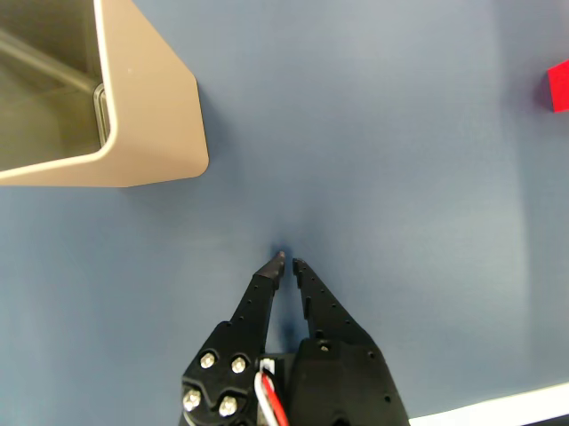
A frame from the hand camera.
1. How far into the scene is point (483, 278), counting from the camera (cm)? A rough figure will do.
14
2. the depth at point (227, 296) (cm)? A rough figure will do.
15
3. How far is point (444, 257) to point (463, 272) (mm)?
15
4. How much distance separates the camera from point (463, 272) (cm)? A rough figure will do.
14
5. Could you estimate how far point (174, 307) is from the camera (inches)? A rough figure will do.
6
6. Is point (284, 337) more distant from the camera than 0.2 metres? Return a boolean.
False
